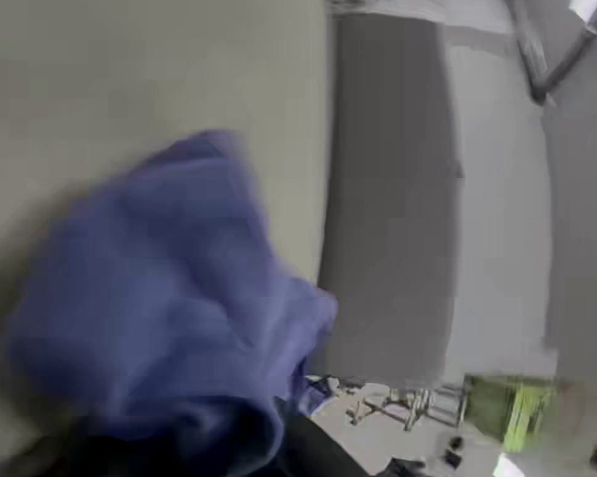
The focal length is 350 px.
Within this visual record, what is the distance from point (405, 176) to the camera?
4.017ft

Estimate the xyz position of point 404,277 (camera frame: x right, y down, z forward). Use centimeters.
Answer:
(35.9, 13.1, 117.1)

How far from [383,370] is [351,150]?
2.494 feet

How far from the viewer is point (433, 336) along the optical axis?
1.126 m

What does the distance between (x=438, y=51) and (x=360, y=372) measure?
129.0cm

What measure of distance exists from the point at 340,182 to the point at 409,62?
61.3 cm

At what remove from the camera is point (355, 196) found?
48.11 inches

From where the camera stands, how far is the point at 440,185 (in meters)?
1.213

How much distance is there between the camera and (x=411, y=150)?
1.240 meters

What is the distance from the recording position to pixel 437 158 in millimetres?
1231

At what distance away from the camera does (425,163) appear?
122.9cm

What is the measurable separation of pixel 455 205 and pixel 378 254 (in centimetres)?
33.7

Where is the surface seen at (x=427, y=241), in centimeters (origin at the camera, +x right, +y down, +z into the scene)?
(44.7, 1.4, 118.5)

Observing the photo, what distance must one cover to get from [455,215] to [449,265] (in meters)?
0.173

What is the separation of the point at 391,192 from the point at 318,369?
0.643m

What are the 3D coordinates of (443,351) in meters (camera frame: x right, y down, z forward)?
(0.498, 0.373, 1.111)

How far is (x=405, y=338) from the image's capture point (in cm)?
113.2

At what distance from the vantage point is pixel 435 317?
1.138m
